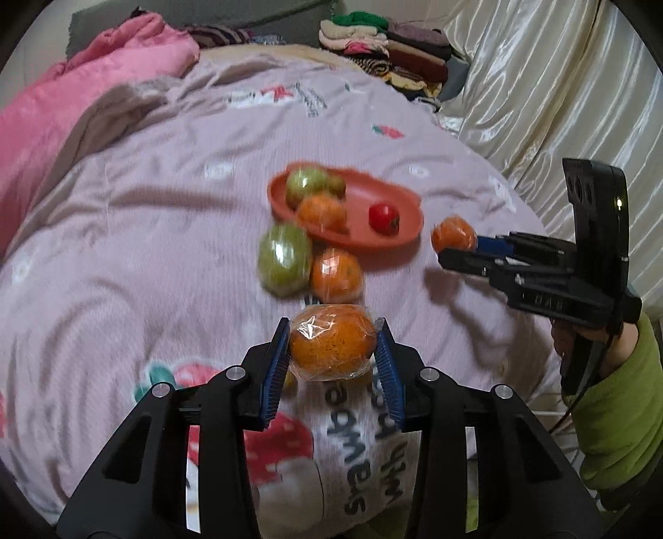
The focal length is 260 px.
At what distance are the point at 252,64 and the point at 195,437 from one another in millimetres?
765

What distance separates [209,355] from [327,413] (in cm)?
8.9

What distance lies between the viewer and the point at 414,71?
1.329 metres

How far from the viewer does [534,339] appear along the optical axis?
22.3cm

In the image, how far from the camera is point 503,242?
0.615 feet

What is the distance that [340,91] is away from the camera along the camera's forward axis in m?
0.545

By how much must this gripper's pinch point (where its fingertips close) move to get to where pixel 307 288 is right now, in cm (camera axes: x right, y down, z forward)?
(-1.9, -1.6, 7.4)

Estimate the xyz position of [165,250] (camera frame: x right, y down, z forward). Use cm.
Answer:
(-14.1, -1.3, 18.2)

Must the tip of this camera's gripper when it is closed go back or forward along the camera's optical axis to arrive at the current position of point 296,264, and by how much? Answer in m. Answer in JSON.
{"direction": "forward", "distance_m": 0.048}

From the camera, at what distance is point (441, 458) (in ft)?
0.134

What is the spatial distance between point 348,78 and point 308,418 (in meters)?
0.887

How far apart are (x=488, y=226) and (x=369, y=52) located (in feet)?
5.024

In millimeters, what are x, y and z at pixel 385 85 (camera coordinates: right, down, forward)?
(198, -663, 754)

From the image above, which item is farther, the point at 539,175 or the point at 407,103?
the point at 539,175

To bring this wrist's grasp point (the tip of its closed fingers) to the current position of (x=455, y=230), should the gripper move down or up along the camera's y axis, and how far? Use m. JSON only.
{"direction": "up", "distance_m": 0.062}

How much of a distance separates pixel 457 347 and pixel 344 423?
117 mm

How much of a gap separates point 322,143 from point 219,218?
0.647 ft

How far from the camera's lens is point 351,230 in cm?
24.9

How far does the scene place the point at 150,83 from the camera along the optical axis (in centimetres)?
30.4

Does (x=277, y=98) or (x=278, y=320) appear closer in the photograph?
(x=278, y=320)

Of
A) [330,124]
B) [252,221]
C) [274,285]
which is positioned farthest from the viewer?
[330,124]

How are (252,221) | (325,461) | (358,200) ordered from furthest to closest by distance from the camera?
(358,200) → (252,221) → (325,461)

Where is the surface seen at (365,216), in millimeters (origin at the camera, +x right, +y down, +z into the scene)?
(36, -52, 265)

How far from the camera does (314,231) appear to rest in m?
0.200

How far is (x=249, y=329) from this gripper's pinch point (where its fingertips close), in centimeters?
7.1

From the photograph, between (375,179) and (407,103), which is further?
(407,103)

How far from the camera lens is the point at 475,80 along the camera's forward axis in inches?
45.38
